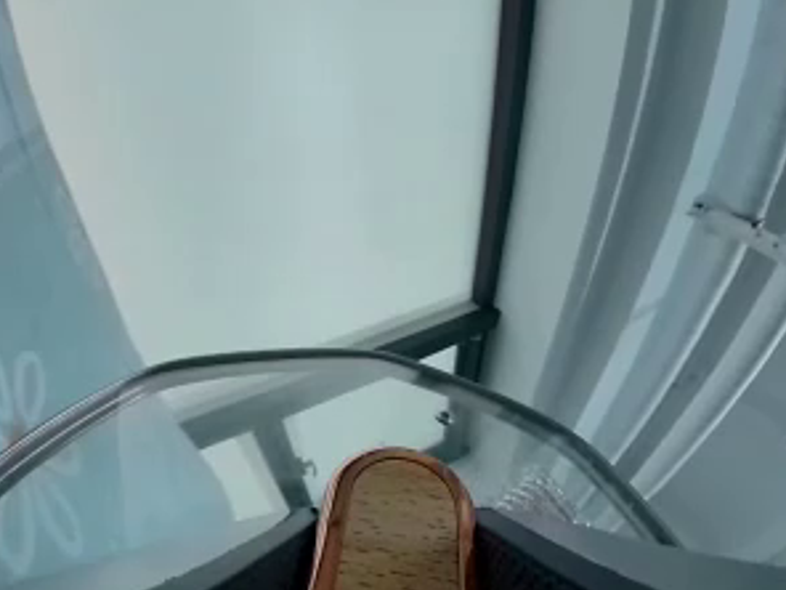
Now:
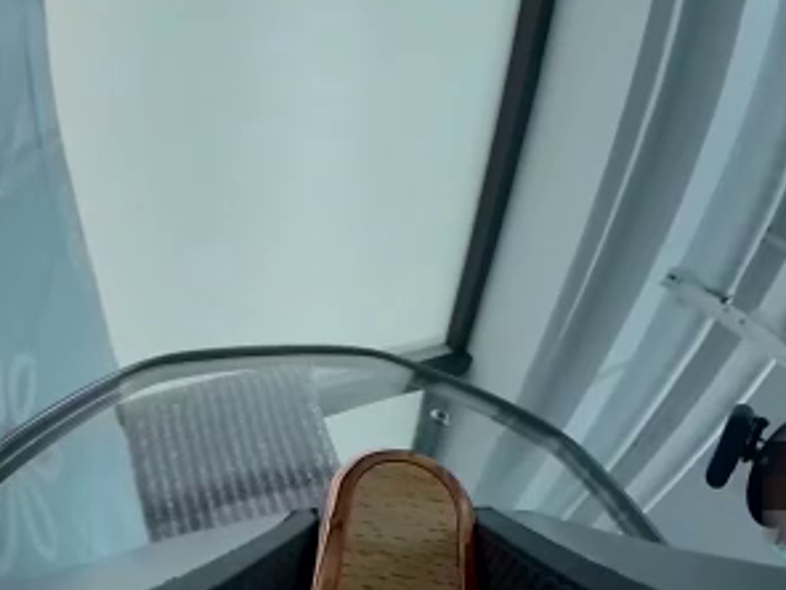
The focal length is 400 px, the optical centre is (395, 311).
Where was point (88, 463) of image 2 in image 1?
[113, 456]
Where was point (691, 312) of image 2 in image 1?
[723, 240]
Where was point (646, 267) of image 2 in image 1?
[670, 198]
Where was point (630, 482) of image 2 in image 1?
[672, 426]
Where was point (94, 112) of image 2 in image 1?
[83, 114]
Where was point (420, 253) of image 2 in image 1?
[435, 211]
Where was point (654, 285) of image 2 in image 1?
[681, 216]
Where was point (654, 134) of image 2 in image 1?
[662, 57]
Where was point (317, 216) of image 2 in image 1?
[323, 185]
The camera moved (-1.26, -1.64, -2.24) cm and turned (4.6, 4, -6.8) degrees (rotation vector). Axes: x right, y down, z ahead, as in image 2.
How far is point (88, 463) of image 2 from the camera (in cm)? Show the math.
Match in image 1: (113, 456)
Lens distortion: too large to triangulate
Depth by eye: about 32.4 cm
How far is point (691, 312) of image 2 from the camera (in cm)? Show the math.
Match in image 1: (723, 240)
Lens distortion: too large to triangulate
Depth by eye: about 95.0 cm
